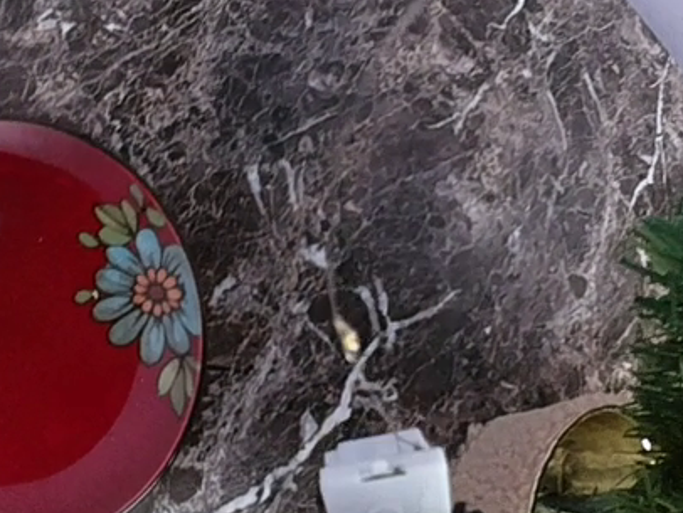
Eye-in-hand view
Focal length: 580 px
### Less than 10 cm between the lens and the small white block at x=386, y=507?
yes

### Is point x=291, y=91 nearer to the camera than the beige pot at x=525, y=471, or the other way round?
the beige pot at x=525, y=471

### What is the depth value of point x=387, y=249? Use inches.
10.8 in

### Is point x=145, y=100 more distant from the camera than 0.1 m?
yes

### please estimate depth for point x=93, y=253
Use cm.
20.8 cm

